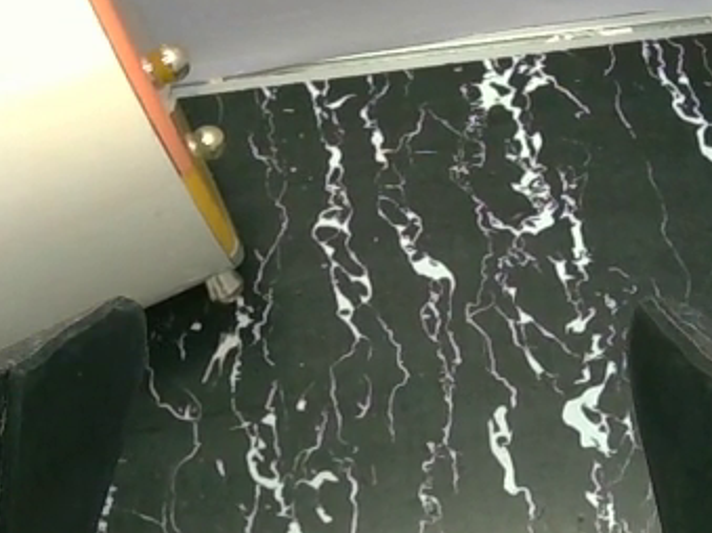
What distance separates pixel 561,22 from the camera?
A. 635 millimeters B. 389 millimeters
A. 635 millimeters
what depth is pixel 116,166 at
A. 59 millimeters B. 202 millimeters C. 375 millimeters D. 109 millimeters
C. 375 millimeters
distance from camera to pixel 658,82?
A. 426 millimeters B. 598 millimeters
B. 598 millimeters
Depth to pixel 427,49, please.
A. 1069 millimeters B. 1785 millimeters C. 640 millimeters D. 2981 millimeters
C. 640 millimeters
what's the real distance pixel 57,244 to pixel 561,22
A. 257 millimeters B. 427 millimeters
B. 427 millimeters
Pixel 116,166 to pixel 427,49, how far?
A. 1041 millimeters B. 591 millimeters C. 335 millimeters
C. 335 millimeters
